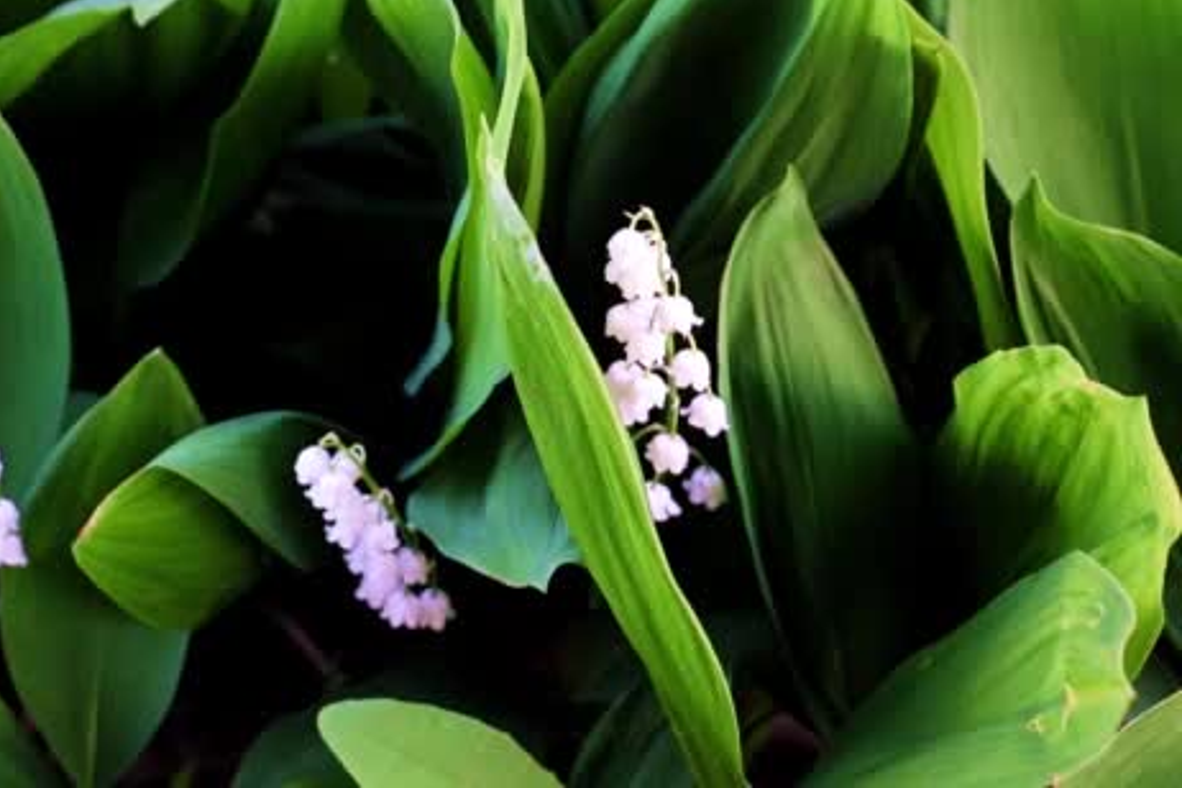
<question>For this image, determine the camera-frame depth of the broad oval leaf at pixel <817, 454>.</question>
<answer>About 55.9 cm</answer>
